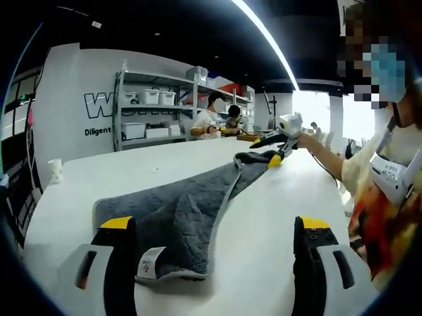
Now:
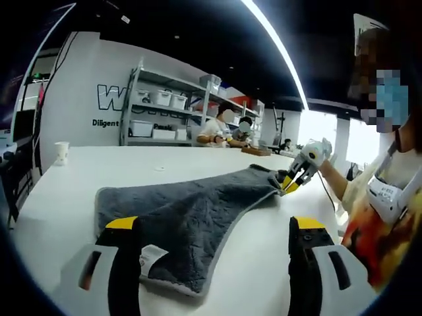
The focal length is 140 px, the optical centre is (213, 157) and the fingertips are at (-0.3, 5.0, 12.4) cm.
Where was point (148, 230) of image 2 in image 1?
[143, 233]
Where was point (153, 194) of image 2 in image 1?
[149, 199]
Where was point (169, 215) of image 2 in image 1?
[162, 215]
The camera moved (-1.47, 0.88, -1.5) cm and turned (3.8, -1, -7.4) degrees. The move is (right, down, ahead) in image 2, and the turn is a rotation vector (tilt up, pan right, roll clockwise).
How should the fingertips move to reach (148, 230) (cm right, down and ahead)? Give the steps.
Same point in image 1: (143, 233)
Lens distortion: too large to triangulate
Depth ≈ 17.5 cm
Right of the camera ≈ -10.0 cm
Down from the camera ≈ 11.1 cm
Offset = (right, down, depth) - fingertips = (-10.0, 11.1, 17.5) - (-0.3, 5.0, 12.4) = (-9.7, 6.1, 5.1) cm
Between the fingers? no
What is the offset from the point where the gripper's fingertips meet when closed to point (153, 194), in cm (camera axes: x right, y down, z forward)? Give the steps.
Same point in image 1: (149, 199)
Lens distortion: too large to triangulate
Depth ≈ 29.5 cm
Right of the camera ≈ -13.8 cm
Down from the camera ≈ 8.5 cm
Offset = (right, down, depth) - fingertips = (-13.8, 8.5, 29.5) - (-0.3, 5.0, 12.4) = (-13.5, 3.5, 17.1) cm
Between the fingers? no
